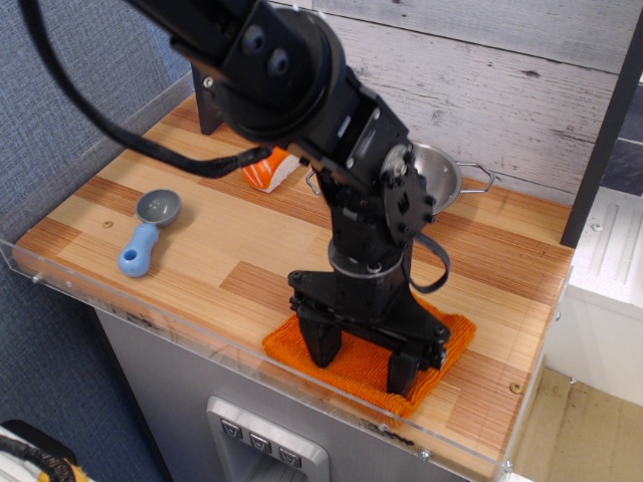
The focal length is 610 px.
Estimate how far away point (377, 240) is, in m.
0.300
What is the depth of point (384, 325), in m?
0.344
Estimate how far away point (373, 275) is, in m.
0.311
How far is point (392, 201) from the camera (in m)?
0.276
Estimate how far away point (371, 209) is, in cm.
29.7
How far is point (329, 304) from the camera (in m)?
0.358
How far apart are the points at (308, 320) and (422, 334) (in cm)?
7.3
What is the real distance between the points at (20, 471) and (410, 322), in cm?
20.5
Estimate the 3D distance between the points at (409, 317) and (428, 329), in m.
0.013
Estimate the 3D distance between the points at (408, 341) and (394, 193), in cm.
11.1
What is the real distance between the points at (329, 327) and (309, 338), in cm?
1.5
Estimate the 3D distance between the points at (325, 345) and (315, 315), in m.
0.031
